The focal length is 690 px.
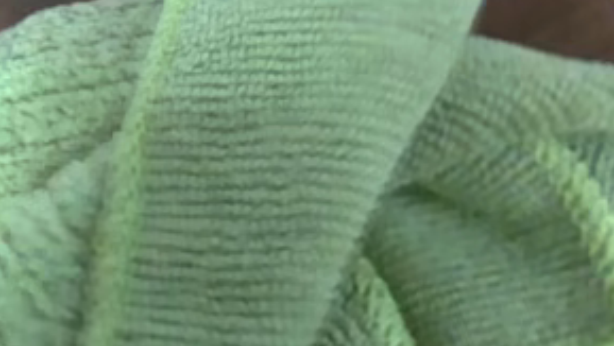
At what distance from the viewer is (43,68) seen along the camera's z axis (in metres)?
0.111

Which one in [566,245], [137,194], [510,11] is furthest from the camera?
[510,11]

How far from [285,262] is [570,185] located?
4.6cm

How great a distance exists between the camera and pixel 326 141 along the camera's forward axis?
0.087 m

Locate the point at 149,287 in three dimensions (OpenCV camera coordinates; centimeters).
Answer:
(-1.8, 1.3, 7.8)

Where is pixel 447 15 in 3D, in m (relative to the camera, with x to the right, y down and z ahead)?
(0.018, -0.021, 0.100)

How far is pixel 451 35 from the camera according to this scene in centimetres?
9.9

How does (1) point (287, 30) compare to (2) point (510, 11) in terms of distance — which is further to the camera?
(2) point (510, 11)

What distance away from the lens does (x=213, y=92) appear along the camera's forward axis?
0.285ft

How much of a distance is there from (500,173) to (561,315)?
0.070 ft

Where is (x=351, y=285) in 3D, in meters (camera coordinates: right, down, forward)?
(0.005, 0.014, 0.089)

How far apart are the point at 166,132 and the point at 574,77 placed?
0.060m

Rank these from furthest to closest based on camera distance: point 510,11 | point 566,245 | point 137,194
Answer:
point 510,11, point 566,245, point 137,194

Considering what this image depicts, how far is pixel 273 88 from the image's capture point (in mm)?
88

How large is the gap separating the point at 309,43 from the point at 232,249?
2.9cm

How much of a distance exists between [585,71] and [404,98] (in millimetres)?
32

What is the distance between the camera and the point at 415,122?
92mm

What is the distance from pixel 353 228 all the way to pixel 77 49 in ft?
0.188

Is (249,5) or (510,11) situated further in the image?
(510,11)

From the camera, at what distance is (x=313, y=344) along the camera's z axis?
0.275 ft

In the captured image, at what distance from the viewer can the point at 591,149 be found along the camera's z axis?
4.28 inches

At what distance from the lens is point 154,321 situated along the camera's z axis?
0.254ft

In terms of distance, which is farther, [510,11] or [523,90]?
[510,11]
